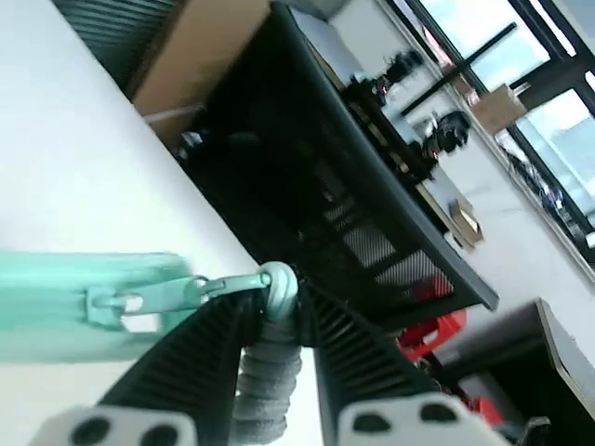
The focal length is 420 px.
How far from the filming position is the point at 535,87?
69.67 inches

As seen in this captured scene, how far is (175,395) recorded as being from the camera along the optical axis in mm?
86

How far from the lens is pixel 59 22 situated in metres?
0.515

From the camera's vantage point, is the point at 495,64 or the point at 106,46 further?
the point at 495,64

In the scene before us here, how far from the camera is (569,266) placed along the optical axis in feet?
7.448

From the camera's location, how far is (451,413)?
0.080 metres

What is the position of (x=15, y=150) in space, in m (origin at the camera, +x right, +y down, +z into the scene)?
(-0.258, -0.065, 0.373)

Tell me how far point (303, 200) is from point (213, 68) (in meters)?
0.964

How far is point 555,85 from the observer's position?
1.743 meters

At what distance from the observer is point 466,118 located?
1180 mm

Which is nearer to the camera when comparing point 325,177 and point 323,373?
point 323,373

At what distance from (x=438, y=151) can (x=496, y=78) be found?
3.670ft

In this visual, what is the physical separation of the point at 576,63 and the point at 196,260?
1.858m

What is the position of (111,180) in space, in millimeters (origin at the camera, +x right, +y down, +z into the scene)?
(-202, -44, 436)

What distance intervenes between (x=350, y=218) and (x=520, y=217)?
1957 millimetres

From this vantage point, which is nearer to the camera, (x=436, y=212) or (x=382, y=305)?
(x=382, y=305)

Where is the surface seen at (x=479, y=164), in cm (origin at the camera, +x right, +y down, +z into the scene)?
(87.9, -29.6, 212.8)

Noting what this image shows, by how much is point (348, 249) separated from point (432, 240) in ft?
0.403

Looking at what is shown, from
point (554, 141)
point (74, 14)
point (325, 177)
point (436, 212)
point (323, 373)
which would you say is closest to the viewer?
point (323, 373)

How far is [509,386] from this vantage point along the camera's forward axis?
220.8cm

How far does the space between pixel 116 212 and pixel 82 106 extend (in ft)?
0.465

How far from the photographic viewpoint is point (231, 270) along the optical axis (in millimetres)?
493

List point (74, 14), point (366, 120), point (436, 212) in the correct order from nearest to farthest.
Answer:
point (74, 14), point (366, 120), point (436, 212)
